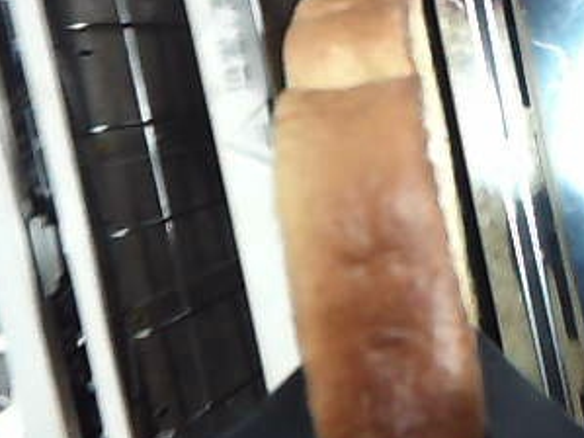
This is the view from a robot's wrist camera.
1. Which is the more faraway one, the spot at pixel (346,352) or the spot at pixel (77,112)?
spot at pixel (77,112)
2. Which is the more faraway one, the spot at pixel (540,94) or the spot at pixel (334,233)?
spot at pixel (540,94)
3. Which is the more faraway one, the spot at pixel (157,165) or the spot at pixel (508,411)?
spot at pixel (157,165)
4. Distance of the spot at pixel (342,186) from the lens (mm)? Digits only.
88
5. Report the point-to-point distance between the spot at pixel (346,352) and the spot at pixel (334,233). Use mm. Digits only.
12
